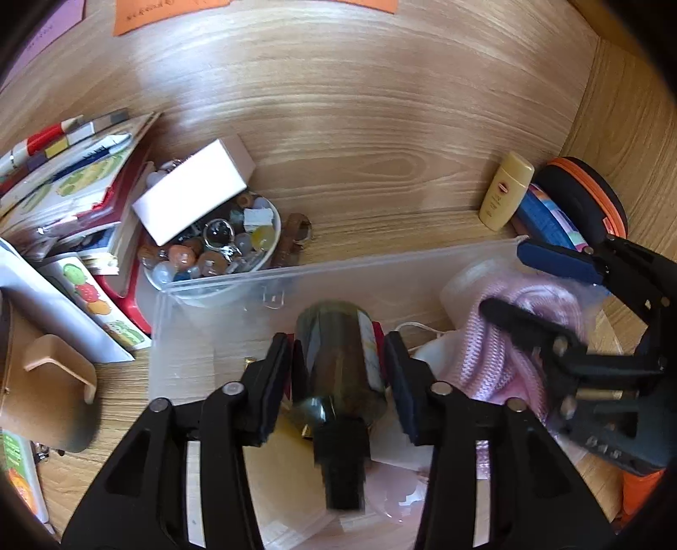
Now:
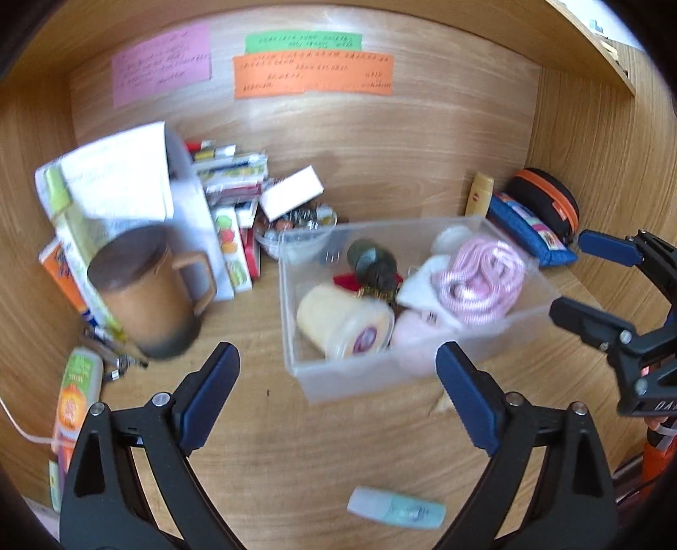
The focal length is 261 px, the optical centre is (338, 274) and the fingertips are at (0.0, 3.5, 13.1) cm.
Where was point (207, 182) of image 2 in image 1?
[32, 214]
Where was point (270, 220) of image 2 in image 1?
[159, 244]
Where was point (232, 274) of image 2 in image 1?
[121, 335]
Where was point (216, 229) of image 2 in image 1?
[68, 285]
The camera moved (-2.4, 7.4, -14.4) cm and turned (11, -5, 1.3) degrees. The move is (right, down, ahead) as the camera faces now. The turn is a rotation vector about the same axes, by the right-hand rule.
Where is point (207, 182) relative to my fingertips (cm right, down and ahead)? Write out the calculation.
Match in image 1: (32, 214)
Lens distortion: too large to triangulate
Depth ≈ 21.8 cm
Right of the camera ≈ -12.6 cm
Down from the camera ≈ -8.8 cm
Offset = (right, down, depth) - fingertips = (-12.6, -8.8, 21.8) - (0.0, 3.5, 13.1) = (-12.6, -12.3, 8.7) cm
Would closing now pinch that exact spot? no
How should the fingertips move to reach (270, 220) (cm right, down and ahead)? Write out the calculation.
Match in image 1: (159, 244)
Lens distortion: too large to triangulate
Depth ≈ 29.2 cm
Right of the camera ≈ -8.0 cm
Down from the camera ≈ -6.3 cm
Offset = (right, down, depth) - fingertips = (-8.0, -6.3, 29.2) - (0.0, 3.5, 13.1) = (-8.0, -9.8, 16.1) cm
Would closing now pinch that exact spot? no
